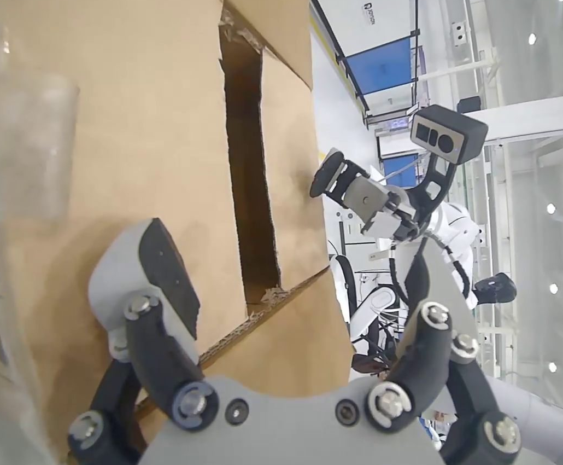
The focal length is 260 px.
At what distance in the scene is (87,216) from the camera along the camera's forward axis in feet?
0.315

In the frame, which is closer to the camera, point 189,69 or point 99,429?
point 99,429

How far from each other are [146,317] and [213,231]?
84 mm

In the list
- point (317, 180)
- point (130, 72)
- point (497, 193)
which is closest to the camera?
point (130, 72)

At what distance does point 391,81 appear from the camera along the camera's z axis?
3.949 meters

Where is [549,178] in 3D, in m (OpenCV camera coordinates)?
(5.191, -1.053, 4.533)

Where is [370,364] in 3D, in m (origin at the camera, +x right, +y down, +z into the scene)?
(0.918, 1.364, 2.655)

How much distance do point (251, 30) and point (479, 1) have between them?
6463mm

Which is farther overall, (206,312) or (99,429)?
(206,312)

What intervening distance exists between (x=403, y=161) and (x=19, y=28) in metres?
6.318

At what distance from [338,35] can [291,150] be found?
3.669 metres

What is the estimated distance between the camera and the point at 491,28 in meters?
4.104

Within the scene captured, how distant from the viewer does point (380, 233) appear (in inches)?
11.78

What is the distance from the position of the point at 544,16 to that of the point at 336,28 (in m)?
3.990

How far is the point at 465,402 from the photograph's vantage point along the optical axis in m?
0.067

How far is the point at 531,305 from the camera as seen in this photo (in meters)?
4.805

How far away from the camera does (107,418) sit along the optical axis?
0.069 m

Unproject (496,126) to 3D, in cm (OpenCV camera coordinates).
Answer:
(355.5, -176.5, 398.5)

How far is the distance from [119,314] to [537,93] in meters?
6.371

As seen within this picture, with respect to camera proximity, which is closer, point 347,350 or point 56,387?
point 56,387

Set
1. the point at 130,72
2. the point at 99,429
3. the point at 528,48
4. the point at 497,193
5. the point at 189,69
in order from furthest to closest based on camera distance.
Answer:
the point at 497,193
the point at 528,48
the point at 189,69
the point at 130,72
the point at 99,429

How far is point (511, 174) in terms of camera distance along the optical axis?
4.874m

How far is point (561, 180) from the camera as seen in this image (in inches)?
168.45
